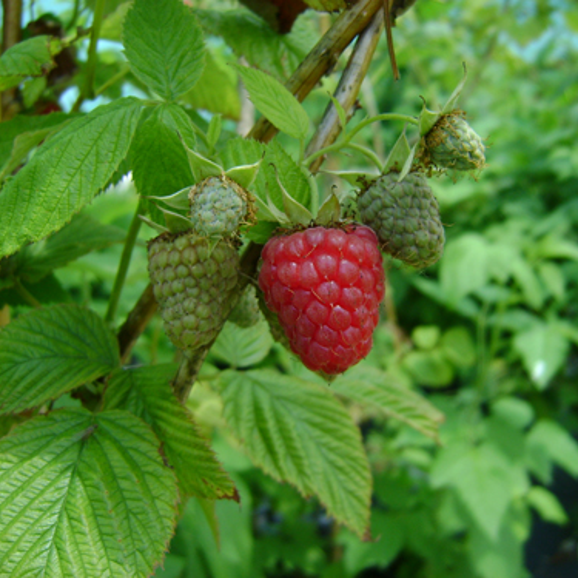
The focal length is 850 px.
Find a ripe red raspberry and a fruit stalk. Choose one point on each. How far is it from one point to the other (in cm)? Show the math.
Ripe red raspberry: at (325, 293), depth ~ 14.8 cm
Fruit stalk: at (347, 88), depth ~ 15.6 cm
Difference across the image ~ 3.8 cm
Depth difference = 15.6 - 14.8 = 0.8 cm
Total distance = sqrt(difference across the image**2 + depth difference**2) = sqrt(3.8**2 + 0.8**2) = 3.9 cm
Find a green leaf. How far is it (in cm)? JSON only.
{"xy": [301, 440], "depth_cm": 18.9}
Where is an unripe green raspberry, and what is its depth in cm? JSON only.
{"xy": [193, 285], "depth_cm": 14.2}
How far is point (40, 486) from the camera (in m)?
0.145
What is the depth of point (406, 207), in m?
0.152
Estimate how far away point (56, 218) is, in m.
0.149
